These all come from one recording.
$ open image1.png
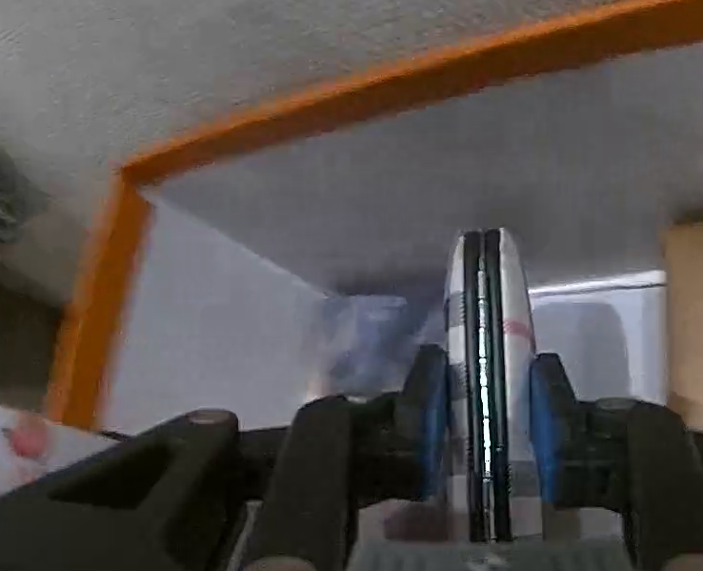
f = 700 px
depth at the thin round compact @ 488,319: 13.4 centimeters
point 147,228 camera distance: 20.2 centimeters
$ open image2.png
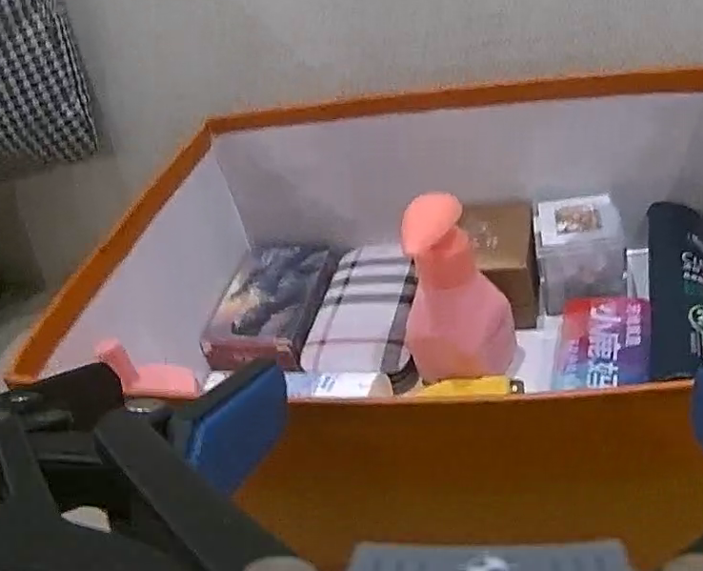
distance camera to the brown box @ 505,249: 36.0 centimeters
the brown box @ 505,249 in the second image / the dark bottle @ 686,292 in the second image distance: 9.7 centimeters
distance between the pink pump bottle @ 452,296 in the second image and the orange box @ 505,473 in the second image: 12.3 centimeters
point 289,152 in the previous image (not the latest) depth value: 16.0 centimeters
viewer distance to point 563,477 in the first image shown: 8.7 centimeters
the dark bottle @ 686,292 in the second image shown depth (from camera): 31.6 centimeters
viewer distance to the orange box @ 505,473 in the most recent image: 21.0 centimeters
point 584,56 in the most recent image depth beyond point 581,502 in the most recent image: 13.0 centimeters
